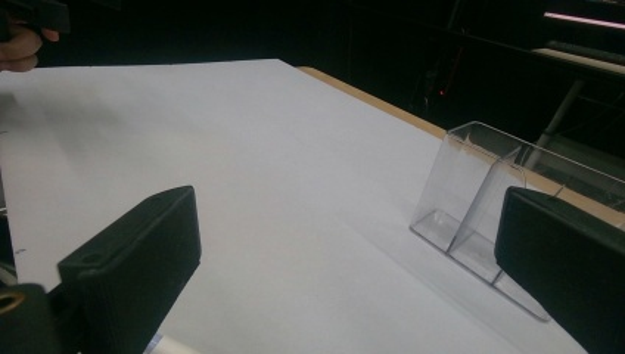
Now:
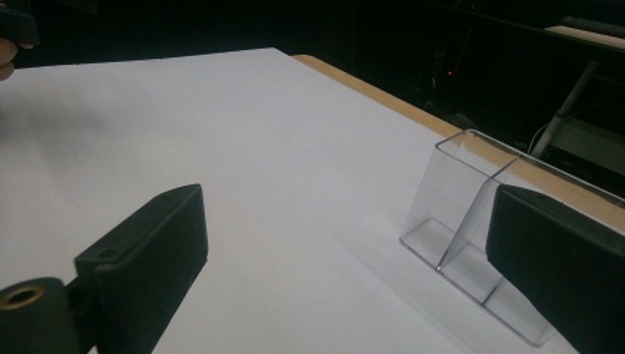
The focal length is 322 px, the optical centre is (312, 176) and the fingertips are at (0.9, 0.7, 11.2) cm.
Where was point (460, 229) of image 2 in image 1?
[465, 219]
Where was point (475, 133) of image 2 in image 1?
[479, 125]
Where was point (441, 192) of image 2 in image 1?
[446, 187]
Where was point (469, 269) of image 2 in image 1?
[476, 254]
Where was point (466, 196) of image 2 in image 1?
[469, 191]
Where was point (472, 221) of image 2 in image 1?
[476, 212]
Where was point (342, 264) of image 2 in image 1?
[356, 247]
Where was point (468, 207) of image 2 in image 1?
[471, 200]
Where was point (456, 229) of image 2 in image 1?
[461, 219]
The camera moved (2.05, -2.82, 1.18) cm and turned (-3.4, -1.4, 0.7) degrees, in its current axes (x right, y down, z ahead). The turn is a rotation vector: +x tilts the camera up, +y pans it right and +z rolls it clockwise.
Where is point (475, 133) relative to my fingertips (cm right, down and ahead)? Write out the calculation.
In image 1: (479, 125)
Lens distortion: small
With the camera's turn undone = (479, 125) rotated by (3.4, 1.4, -0.7) degrees = (490, 102)
Disparity in y = 102 - 133 = -31 px
Pixels from centre = 102 - 176 = -74 px
Depth = (focal length * move down - pixels from centre * move ahead) / disparity = (322 * (-2.82) - (-74) * 1.18) / (-31) = (-908.04 - (-87.32)) / (-31) = -820.72 / (-31) = 26.5 cm
Right of the camera: about 13.6 cm
Down from the camera: about -3.6 cm
Offset = (right, down, depth) - fingertips = (13.6, -3.6, 26.5) - (0.9, 0.7, 11.2) = (12.7, -4.3, 15.3) cm
Would closing now pinch that exact spot? no
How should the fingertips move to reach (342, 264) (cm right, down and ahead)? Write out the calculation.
In image 1: (356, 247)
Lens distortion: small
With the camera's turn undone = (356, 247) rotated by (3.4, 1.4, -0.7) degrees = (364, 227)
Disparity in y = 227 - 264 = -37 px
Pixels from centre = 227 - 176 = 51 px
Depth = (focal length * move down - pixels from centre * move ahead) / disparity = (322 * (-2.82) - 51 * 1.18) / (-37) = (-908.04 - 60.18) / (-37) = -968.22 / (-37) = 26.2 cm
Right of the camera = (x - centre x) * depth / focal length = (342 - 312) * 26.2 / 322 = 2.4 cm
Down from the camera = (y - centre y) * depth / focal length = (264 - 176) * 26.2 / 322 = 7.2 cm
Offset = (right, down, depth) - fingertips = (2.4, 7.2, 26.2) - (0.9, 0.7, 11.2) = (1.5, 6.5, 15.0) cm
Would closing now pinch that exact spot? no
